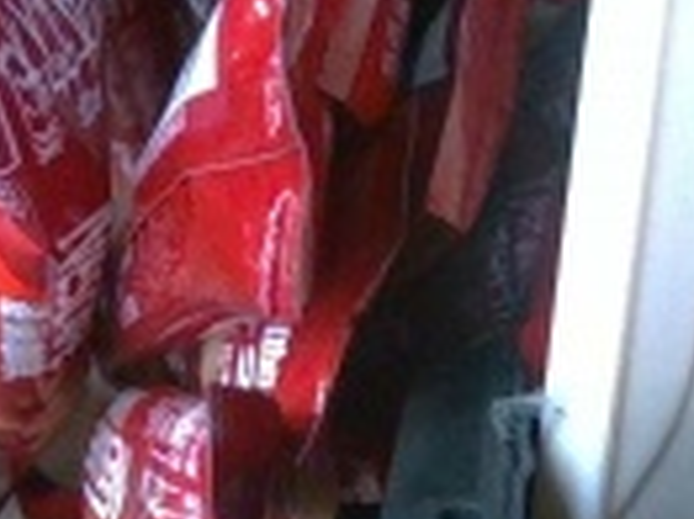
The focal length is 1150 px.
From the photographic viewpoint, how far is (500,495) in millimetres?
79

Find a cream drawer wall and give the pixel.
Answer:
(659, 304)

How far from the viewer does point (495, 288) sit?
4.06 inches

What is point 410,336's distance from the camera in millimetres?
106

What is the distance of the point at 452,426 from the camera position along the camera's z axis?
3.52 inches
